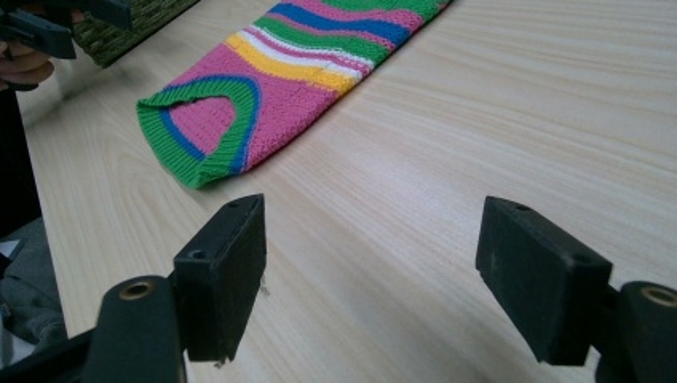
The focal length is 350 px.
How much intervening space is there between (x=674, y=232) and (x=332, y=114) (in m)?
0.16

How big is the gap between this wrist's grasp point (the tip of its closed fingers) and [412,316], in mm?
43

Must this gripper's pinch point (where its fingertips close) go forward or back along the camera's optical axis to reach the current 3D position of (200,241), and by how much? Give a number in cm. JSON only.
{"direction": "back", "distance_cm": 4.2}

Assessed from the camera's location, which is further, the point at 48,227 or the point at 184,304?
the point at 48,227

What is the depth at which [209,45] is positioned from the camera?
33.7cm

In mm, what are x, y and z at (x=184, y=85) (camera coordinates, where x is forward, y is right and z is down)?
(280, -124, -86)

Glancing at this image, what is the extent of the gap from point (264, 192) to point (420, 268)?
95mm

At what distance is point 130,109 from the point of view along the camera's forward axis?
31.4 cm

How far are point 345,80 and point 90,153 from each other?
230 mm

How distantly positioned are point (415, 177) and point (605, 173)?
7.1 centimetres

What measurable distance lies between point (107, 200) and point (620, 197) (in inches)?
11.17

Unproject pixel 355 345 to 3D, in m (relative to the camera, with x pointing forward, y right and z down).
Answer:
(0.124, 0.006, 0.055)

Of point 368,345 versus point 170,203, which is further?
point 170,203

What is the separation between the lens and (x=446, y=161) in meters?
0.16

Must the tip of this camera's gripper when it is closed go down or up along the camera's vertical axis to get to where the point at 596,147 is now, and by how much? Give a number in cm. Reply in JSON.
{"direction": "up", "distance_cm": 2.4}

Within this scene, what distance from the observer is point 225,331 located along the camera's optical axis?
2.64 inches

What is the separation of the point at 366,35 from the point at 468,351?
0.19m

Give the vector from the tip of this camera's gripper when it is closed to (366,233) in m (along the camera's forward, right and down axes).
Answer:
(0.038, 0.003, 0.012)

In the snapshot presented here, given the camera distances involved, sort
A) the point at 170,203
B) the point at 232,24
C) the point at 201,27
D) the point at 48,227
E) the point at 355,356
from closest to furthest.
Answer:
the point at 355,356 → the point at 170,203 → the point at 48,227 → the point at 232,24 → the point at 201,27

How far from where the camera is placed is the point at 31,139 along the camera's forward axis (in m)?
0.35

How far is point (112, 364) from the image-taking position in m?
0.05

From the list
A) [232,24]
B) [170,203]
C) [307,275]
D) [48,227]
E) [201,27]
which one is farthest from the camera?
[201,27]

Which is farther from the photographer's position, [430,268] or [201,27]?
[201,27]

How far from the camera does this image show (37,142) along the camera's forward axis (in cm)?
34.4

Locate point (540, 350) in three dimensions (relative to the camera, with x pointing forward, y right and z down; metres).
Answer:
(0.070, 0.041, 0.032)

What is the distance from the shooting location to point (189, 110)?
0.874ft

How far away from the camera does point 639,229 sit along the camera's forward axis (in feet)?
0.38
